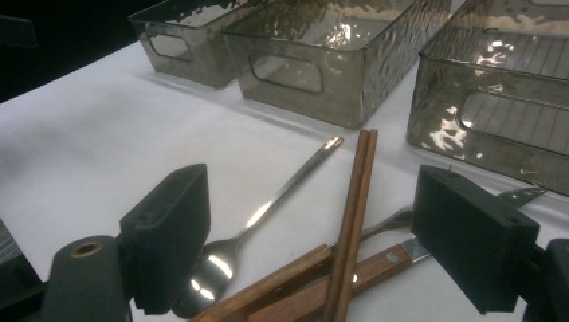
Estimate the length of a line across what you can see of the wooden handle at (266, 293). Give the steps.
True span ≈ 1.3 cm
Endpoints: (259, 281), (271, 302)
Apparent span = sqrt((271 - 259)^2 + (302 - 281)^2) = 24 px
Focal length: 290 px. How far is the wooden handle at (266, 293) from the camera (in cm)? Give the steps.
Depth = focal length * true span / apparent span = 290 * 1.3 / 24 = 15.7 cm
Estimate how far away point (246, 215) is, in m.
0.217
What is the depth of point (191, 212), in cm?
8.4
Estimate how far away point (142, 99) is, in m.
0.375
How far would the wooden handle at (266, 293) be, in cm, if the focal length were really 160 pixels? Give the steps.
Depth = focal length * true span / apparent span = 160 * 1.3 / 24 = 8.7 cm
